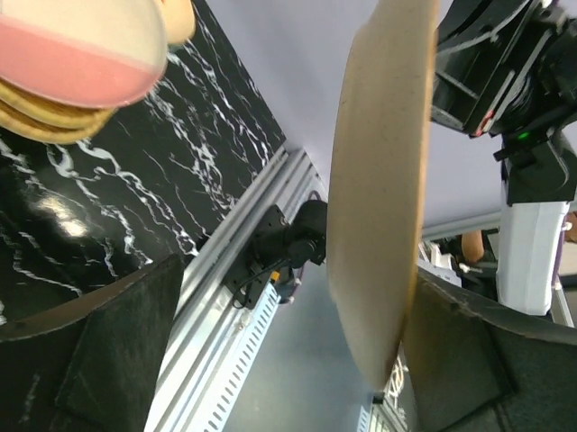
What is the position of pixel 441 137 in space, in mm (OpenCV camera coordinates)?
(299, -162, 689)

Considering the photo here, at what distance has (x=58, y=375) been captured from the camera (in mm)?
66

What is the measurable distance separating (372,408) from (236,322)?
46.3 centimetres

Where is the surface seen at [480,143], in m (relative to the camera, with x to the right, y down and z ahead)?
(0.370, -0.147, 0.675)

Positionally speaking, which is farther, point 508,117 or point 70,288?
point 70,288

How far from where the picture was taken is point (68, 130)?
1.062ft

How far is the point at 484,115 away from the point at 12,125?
0.375m

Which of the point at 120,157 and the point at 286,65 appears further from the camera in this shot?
the point at 286,65

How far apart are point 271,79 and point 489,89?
21.14 inches

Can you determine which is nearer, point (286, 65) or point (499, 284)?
point (499, 284)

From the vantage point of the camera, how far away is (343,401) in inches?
26.91

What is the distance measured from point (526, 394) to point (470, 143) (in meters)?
0.716

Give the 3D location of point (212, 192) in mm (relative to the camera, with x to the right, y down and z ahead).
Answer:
(-118, -41, 536)

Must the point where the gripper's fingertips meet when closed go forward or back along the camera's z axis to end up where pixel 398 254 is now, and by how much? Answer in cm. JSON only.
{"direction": "back", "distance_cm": 6.0}

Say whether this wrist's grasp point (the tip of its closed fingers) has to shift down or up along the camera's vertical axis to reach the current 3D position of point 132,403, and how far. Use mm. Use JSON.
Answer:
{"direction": "down", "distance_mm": 32}

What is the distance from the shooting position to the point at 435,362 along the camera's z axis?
0.315ft

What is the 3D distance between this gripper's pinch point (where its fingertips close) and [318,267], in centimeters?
59.2

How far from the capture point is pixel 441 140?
0.694 m

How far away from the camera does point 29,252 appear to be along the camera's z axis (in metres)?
0.320

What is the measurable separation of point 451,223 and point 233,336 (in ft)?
1.816

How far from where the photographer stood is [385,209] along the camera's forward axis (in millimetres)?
91

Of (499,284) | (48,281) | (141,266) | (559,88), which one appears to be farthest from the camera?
(499,284)

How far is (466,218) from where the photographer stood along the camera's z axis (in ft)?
2.548

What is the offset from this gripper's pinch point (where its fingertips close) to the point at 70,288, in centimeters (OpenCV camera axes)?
(-21.3, 4.9, 19.2)

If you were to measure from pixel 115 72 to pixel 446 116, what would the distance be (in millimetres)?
312

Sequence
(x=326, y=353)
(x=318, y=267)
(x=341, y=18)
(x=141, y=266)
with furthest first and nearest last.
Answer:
(x=318, y=267), (x=326, y=353), (x=341, y=18), (x=141, y=266)

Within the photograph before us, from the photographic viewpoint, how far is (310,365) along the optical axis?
627 millimetres
